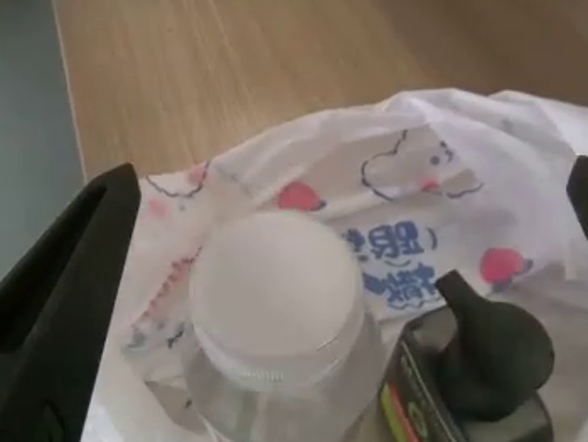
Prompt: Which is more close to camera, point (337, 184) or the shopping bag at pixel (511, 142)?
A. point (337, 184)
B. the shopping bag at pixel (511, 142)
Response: B.

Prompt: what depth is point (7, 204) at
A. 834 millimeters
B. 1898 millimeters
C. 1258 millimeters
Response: C.

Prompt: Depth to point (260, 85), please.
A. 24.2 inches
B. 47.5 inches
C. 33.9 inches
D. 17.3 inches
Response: D.

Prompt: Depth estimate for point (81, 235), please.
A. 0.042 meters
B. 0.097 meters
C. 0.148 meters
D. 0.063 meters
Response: B.

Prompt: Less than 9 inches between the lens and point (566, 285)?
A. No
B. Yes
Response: A.

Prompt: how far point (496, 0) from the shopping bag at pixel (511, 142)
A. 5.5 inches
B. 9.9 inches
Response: B.

